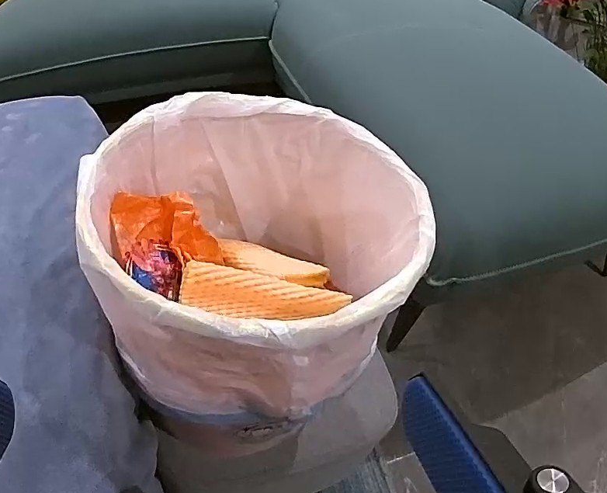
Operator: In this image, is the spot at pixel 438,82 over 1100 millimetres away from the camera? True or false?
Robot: false
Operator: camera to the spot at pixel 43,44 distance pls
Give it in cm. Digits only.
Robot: 86.2
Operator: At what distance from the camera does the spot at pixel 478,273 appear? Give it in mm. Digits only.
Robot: 607
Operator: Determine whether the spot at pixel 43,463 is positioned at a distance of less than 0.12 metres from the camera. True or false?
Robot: false
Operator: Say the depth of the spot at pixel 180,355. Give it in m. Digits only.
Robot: 0.285
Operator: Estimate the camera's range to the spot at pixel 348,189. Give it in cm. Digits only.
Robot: 42.5
